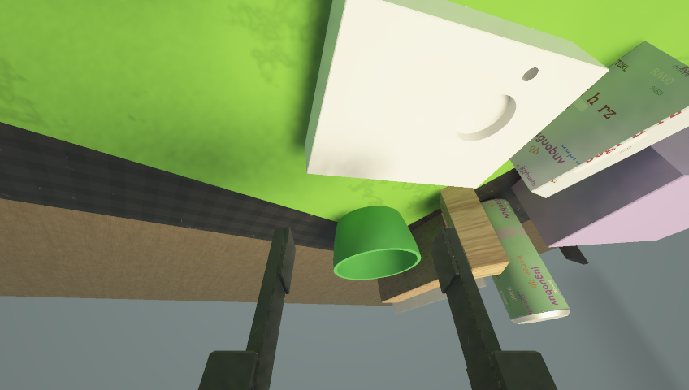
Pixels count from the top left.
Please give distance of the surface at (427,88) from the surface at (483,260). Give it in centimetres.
17
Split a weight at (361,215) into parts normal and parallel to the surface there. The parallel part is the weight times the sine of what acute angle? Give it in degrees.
76
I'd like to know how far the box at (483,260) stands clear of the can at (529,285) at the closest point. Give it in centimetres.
2
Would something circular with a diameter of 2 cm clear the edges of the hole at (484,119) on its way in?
yep
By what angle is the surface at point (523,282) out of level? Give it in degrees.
90
